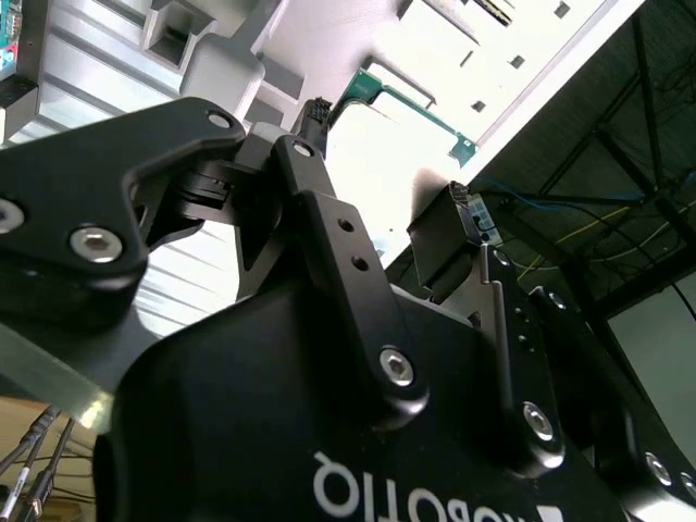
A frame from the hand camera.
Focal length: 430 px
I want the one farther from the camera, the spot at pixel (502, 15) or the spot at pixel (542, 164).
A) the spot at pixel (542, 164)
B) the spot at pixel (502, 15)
A
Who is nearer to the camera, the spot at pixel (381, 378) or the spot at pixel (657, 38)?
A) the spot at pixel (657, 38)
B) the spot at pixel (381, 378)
B
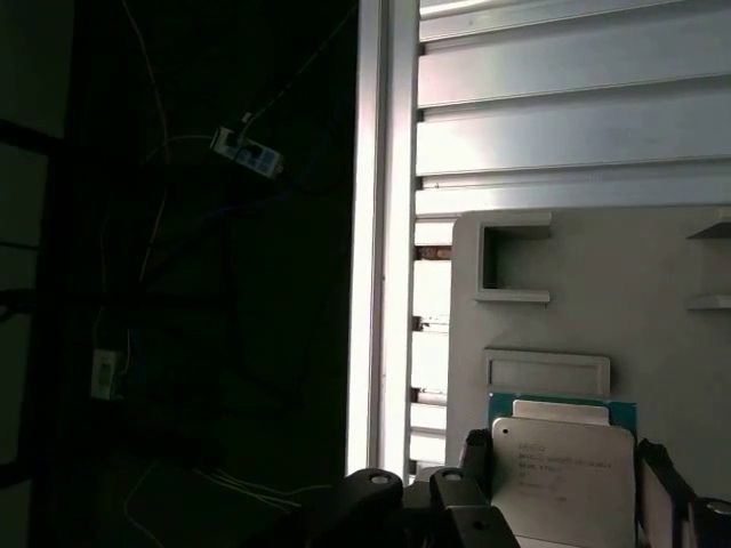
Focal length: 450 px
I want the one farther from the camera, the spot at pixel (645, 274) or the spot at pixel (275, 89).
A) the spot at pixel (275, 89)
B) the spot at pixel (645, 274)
A
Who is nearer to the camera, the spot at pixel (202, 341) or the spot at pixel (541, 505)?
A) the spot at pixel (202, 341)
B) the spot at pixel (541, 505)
B
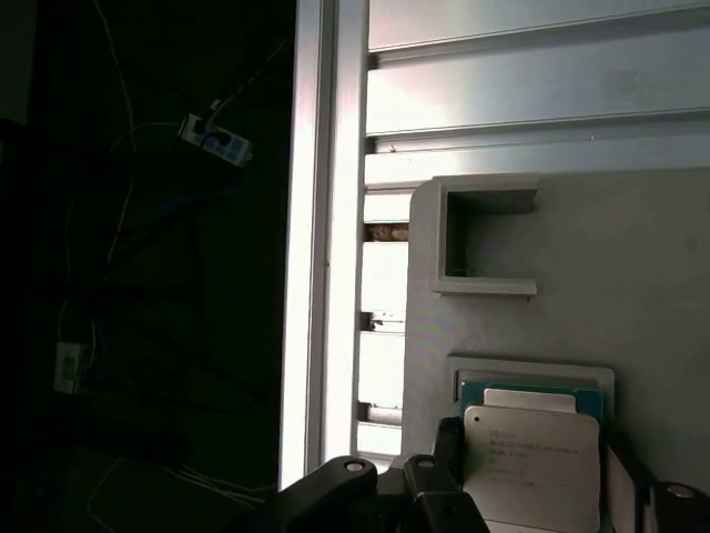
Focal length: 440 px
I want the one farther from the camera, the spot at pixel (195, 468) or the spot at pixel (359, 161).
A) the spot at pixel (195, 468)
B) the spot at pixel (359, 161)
A
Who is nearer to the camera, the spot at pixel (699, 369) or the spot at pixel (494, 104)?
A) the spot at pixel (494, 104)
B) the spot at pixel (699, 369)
B
